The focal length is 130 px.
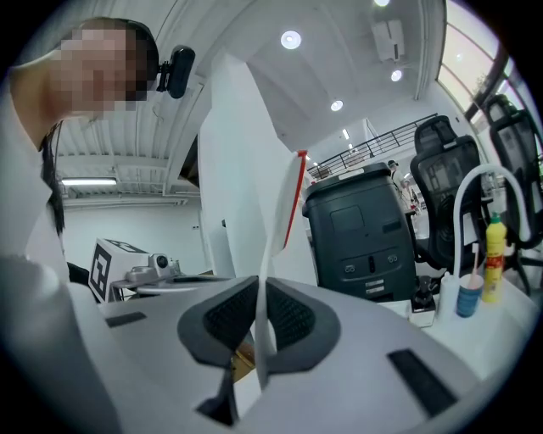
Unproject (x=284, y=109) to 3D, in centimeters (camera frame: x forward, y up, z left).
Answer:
(366.0, 368.4, -57.4)

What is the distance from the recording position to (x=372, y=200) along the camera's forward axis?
20.95 inches

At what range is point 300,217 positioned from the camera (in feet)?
1.721

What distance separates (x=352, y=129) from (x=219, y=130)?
644.0 cm

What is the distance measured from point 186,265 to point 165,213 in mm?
1648

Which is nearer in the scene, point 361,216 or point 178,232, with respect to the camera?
point 361,216

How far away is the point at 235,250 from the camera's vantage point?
45.1cm

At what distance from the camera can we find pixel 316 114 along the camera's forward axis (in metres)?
3.970

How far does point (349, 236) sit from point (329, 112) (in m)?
5.579

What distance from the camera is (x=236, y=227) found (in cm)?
44.0

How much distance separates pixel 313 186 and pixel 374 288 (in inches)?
24.52

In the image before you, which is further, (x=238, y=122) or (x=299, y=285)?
(x=238, y=122)

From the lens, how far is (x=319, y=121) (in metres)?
4.267

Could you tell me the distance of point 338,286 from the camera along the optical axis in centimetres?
58.1

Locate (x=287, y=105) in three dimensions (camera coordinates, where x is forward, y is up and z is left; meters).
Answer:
(3.502, 3.737, -0.645)

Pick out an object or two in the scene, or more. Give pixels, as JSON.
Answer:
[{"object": "squeegee", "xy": [287, 200]}]

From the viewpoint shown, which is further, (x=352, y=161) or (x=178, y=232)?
(x=352, y=161)

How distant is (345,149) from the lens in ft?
16.862
